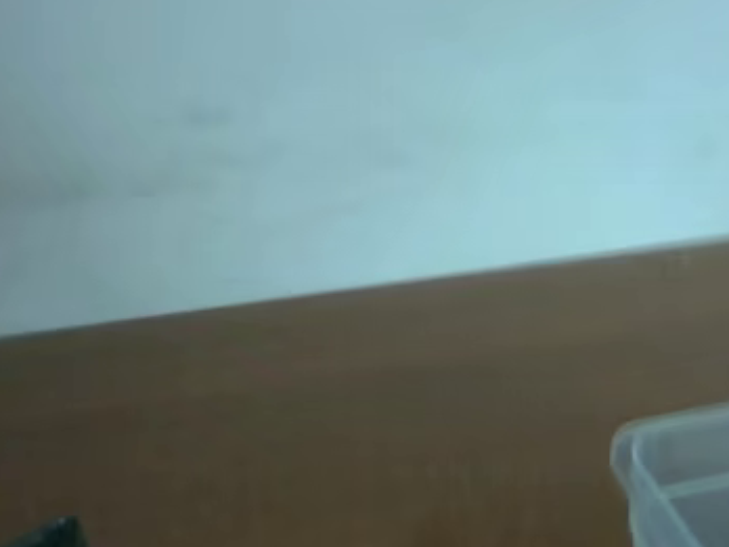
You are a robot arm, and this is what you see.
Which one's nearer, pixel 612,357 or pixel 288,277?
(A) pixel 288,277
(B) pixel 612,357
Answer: (B) pixel 612,357
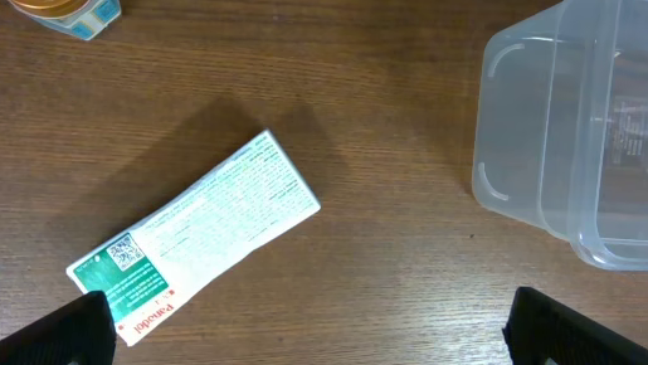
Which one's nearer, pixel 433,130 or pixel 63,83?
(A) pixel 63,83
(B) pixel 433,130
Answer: (A) pixel 63,83
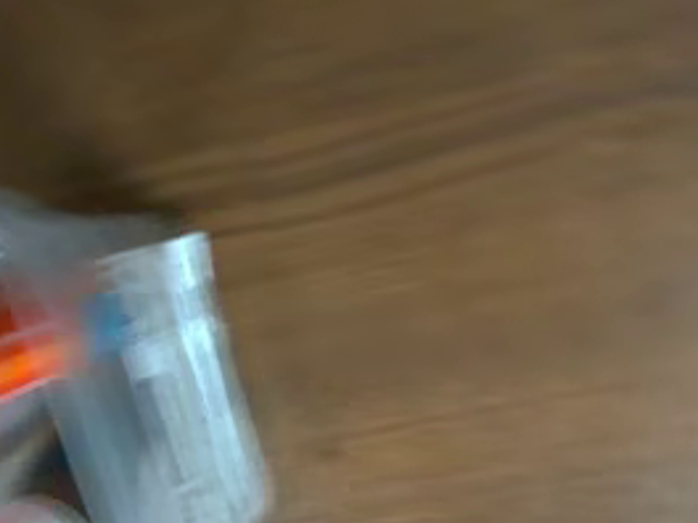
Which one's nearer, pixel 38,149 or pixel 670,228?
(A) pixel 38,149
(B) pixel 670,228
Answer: (B) pixel 670,228
